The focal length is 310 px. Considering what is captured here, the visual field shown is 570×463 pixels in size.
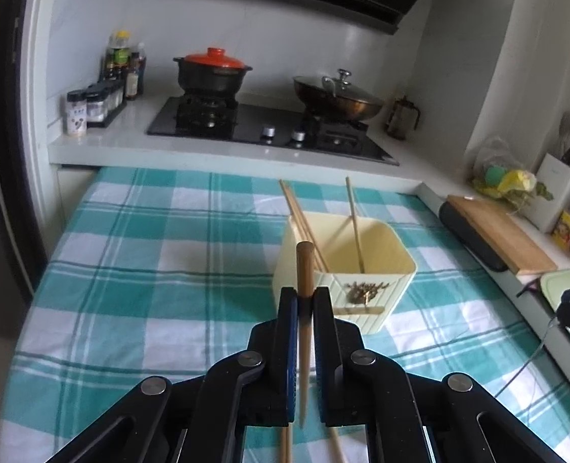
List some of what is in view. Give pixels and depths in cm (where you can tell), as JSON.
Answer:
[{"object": "counter", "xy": [113, 287], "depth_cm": 39.7}, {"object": "wooden chopstick", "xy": [303, 287]}, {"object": "cream ribbed utensil holder", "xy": [355, 282], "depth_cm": 35.1}]

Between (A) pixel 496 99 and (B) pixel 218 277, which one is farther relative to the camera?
(A) pixel 496 99

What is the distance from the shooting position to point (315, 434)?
29.4 cm

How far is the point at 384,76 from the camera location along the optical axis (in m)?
1.205

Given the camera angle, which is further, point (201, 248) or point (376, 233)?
point (201, 248)

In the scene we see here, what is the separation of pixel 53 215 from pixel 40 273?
20.1 centimetres

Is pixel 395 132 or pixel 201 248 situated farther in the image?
pixel 395 132

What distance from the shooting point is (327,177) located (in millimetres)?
785

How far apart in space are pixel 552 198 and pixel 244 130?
40.56 inches

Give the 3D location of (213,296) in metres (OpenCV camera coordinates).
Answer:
(-0.104, 0.094, 0.436)

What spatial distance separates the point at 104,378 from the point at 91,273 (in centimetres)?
17.9

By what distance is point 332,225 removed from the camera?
0.452m

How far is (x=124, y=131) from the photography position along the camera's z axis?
71.3 centimetres

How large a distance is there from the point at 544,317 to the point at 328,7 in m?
1.170

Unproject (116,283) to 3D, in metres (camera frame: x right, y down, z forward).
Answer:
(-0.247, 0.077, 0.404)

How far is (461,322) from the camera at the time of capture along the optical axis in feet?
1.582

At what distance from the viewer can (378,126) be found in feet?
4.336

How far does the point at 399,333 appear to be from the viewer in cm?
44.4
